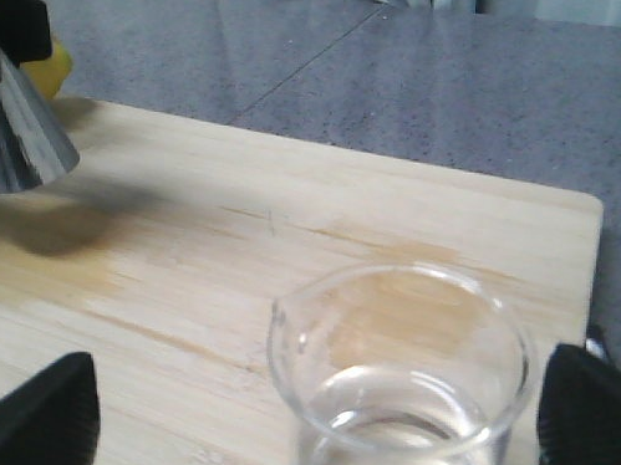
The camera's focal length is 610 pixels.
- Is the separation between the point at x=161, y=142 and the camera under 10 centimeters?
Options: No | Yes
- No
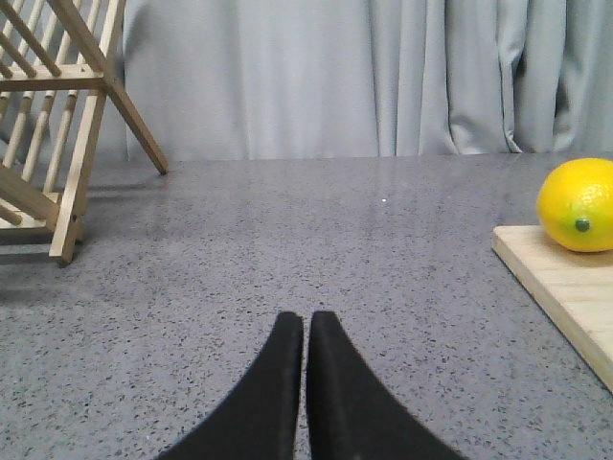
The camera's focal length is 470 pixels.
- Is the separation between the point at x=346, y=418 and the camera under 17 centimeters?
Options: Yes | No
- Yes
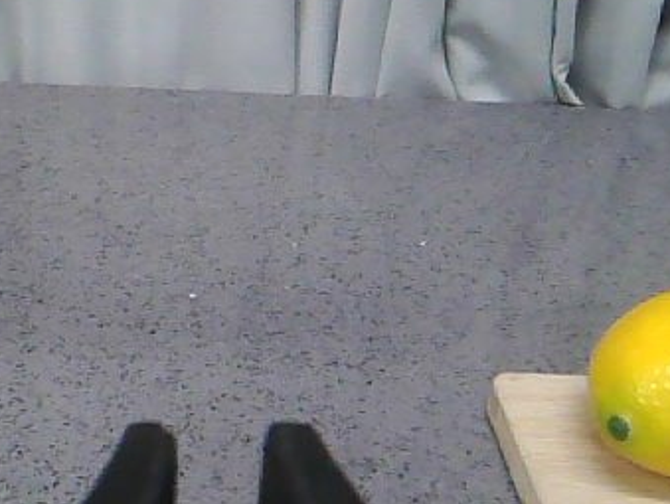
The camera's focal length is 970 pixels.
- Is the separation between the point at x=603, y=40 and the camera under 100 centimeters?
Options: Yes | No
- Yes
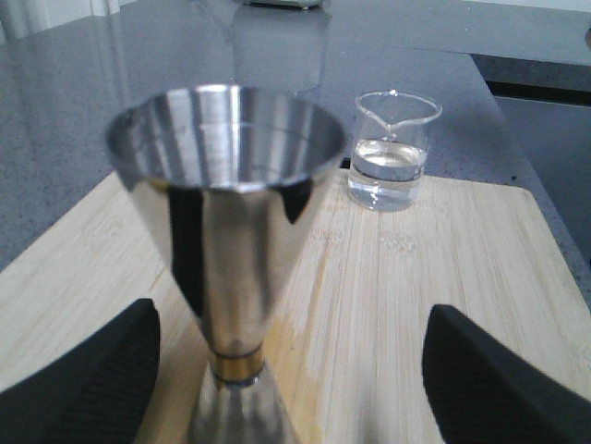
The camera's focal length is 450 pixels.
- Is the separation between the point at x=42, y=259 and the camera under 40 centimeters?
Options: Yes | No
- Yes
